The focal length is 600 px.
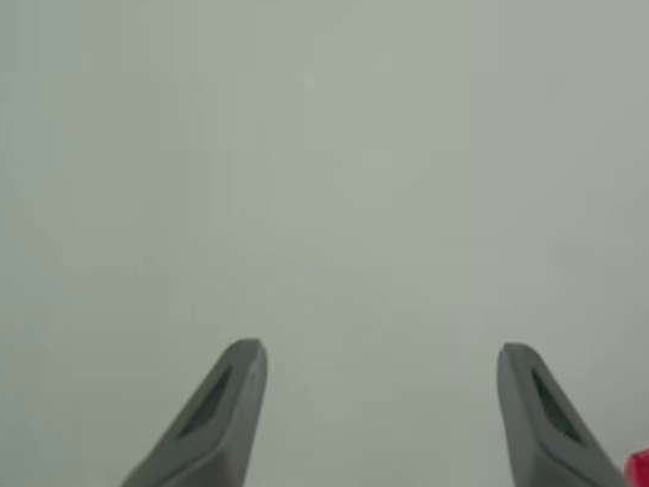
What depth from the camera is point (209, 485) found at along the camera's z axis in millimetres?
81

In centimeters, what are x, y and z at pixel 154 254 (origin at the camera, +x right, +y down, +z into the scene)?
(-20.3, 1.5, 73.4)

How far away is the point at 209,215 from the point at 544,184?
374 mm

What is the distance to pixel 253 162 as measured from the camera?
26.74 inches

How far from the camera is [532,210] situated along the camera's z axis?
62.1 cm

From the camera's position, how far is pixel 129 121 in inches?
27.60

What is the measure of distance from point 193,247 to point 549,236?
406 millimetres

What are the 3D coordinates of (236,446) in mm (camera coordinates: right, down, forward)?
(-14, 31, 88)

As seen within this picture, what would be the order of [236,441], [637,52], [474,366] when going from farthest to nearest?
[474,366], [637,52], [236,441]

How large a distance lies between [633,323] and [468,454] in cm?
25.8

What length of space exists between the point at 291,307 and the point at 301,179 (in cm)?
15.2

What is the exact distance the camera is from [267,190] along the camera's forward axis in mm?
683

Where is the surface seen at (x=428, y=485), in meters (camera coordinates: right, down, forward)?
(0.131, 0.314, 0.730)

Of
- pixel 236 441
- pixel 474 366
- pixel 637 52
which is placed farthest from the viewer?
pixel 474 366

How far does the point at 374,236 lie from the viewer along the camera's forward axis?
66.7 centimetres

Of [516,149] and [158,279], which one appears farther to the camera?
[158,279]

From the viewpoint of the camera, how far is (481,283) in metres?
0.65

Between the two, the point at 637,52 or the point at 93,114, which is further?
the point at 93,114

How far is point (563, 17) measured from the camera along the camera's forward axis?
57.3 cm

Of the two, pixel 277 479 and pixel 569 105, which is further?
pixel 277 479

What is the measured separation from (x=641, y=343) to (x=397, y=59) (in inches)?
16.04

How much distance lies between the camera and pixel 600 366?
2.104 feet

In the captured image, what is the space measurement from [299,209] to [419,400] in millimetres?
271
